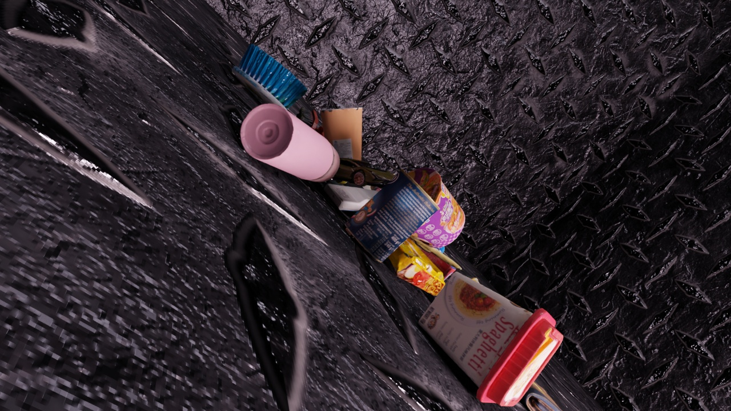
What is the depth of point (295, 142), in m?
0.640
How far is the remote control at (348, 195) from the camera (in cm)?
84.1
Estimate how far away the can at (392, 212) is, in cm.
71.2
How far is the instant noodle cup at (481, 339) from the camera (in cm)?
59.0
